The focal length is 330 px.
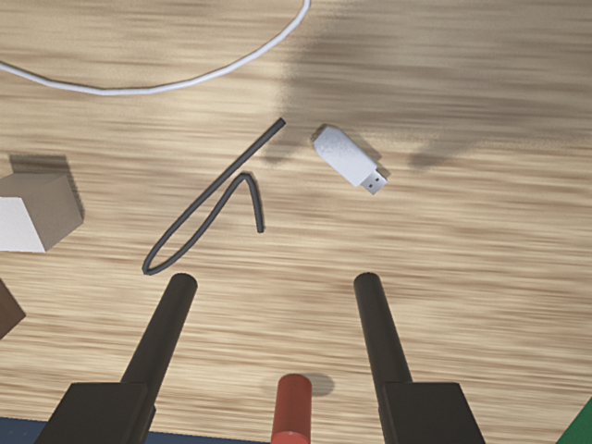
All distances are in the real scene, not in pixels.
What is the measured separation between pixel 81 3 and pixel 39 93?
59 mm

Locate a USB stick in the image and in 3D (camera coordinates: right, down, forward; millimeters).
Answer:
[349, 159], at (30, -36, 187)

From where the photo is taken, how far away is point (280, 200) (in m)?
0.213

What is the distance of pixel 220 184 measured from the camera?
206mm

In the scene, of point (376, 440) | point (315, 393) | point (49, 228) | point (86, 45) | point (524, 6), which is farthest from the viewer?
point (376, 440)

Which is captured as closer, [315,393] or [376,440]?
[315,393]

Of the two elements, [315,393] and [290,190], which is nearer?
[290,190]

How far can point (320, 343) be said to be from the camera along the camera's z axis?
0.275 metres

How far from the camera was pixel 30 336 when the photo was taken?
296mm

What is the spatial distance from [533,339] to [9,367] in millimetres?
473

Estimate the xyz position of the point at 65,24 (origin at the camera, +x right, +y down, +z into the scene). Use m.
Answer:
(-0.121, -0.104, 0.172)

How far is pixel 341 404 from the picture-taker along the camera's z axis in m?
0.313

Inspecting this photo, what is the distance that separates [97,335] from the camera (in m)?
0.289

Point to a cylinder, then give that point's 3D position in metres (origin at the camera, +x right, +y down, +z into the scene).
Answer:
(292, 411), at (-0.003, 0.153, 0.265)

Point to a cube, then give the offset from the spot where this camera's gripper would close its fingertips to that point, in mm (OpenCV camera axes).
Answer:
(36,211), offset (-144, -33, 52)

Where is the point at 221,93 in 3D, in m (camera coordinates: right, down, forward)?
(-0.042, -0.072, 0.184)

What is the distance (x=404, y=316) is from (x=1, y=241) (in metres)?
0.276

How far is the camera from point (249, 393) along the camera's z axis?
0.315 meters

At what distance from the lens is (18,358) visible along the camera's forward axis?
1.026 feet

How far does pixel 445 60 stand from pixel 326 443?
36.7 cm
